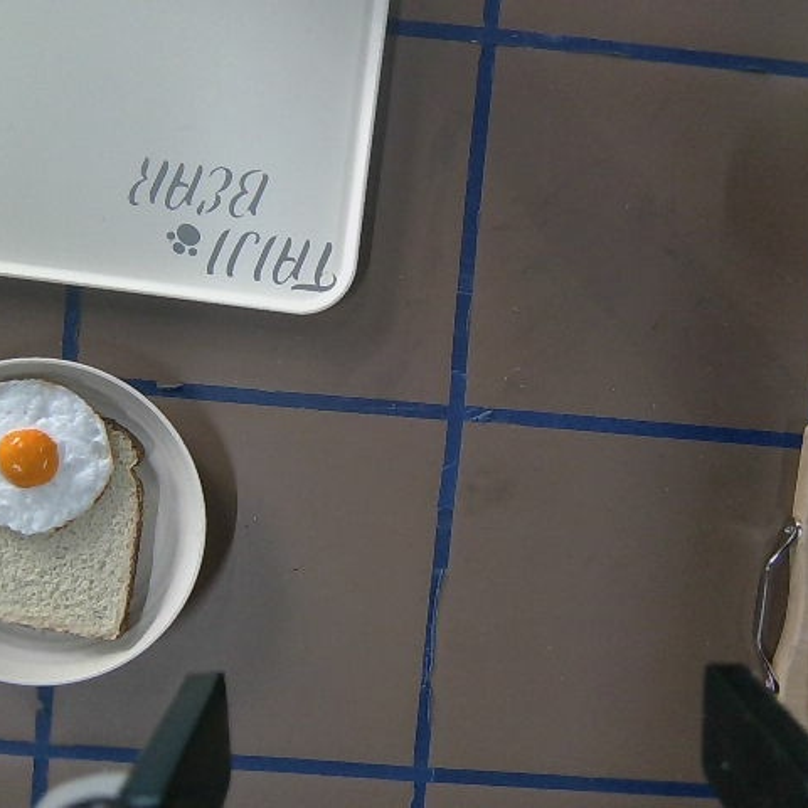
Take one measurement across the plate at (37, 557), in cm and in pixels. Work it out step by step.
Actual size: about 19.5 cm
Opposite edges: (37, 359), (37, 684)
Size in pixels = 684 - 359 = 325 px
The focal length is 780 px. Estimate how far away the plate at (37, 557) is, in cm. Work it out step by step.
Distance = focal length * actual size / size in pixels = 780 * 19.5 / 325 = 46.8 cm
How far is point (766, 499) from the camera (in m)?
0.507
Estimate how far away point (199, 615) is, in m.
0.495
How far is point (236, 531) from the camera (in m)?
0.494
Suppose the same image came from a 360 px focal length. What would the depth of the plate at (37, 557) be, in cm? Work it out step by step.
Distance = focal length * actual size / size in pixels = 360 * 19.5 / 325 = 21.6 cm
